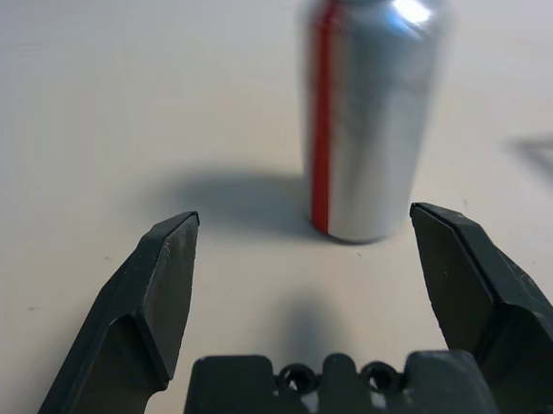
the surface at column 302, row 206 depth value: 218 mm
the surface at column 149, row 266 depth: 88 mm
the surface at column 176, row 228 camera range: 108 mm
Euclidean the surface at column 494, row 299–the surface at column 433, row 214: 36 mm
